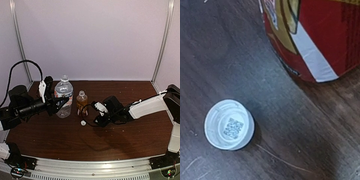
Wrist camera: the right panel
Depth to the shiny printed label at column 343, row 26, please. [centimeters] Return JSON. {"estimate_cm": 8.6}
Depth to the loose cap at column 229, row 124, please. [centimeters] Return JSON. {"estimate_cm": 13.9}
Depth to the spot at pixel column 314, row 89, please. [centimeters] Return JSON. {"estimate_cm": 13.8}
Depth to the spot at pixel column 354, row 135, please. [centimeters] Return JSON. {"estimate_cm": 12.0}
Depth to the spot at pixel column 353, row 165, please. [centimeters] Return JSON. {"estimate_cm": 11.4}
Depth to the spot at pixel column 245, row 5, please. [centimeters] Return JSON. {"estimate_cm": 18.6}
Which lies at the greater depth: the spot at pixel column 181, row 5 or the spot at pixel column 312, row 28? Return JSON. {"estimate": "spot at pixel column 181, row 5"}
